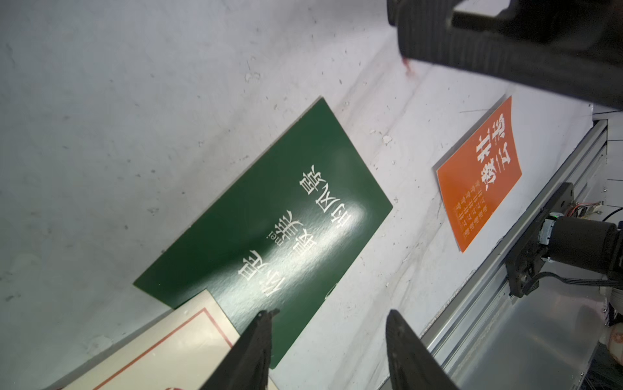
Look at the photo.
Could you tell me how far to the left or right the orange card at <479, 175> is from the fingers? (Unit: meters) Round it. Best guess: 0.17 m right.
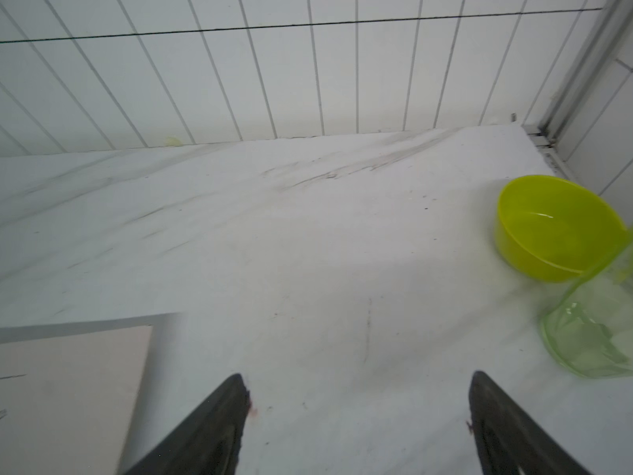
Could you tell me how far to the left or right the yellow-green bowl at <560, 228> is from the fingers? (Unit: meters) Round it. Best guess: 0.22 m right.
